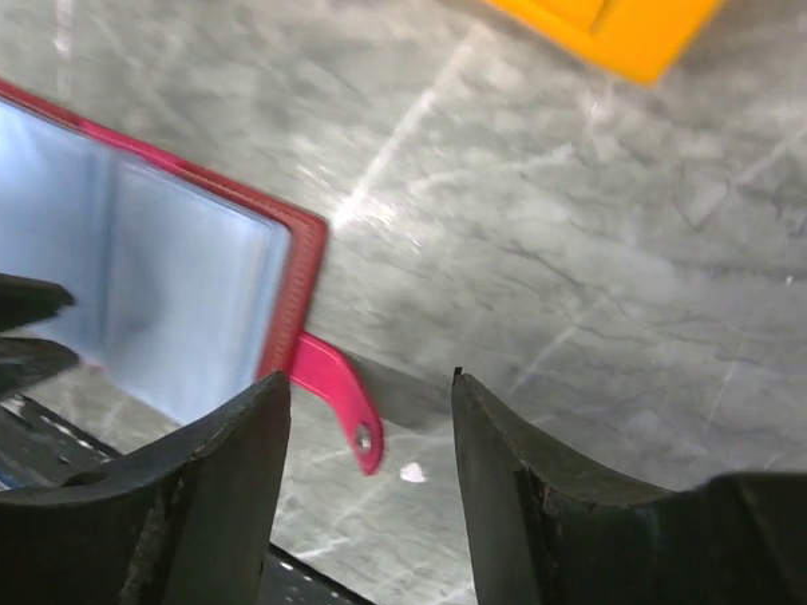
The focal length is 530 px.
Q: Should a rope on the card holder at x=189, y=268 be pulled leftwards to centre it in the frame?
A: no
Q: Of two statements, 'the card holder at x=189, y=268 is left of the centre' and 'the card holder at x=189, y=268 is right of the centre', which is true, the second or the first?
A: the first
